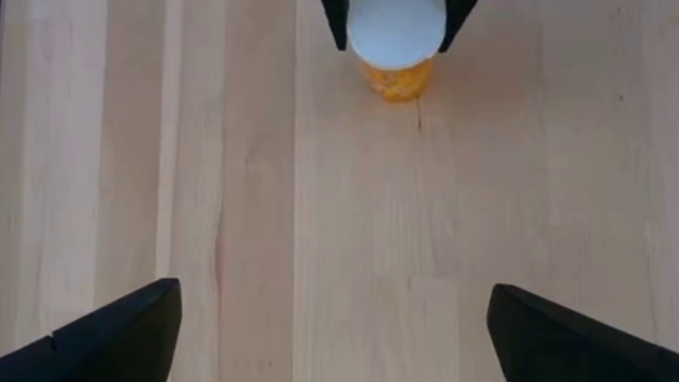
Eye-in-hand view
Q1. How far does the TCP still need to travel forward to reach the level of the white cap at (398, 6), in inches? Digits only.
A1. 5.5

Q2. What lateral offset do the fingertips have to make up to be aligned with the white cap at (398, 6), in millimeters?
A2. 37 to the right

